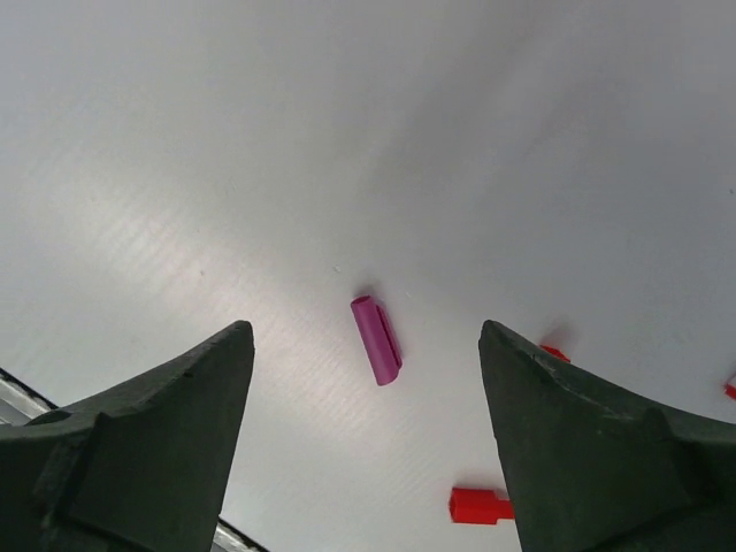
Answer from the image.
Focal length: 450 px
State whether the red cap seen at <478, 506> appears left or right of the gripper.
right

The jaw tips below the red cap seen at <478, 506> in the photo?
no

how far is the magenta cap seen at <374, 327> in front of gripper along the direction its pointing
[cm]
around 3.0 cm

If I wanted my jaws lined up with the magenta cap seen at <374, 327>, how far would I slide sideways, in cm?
right: 0.3 cm

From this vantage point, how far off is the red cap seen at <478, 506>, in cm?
around 22.9 cm

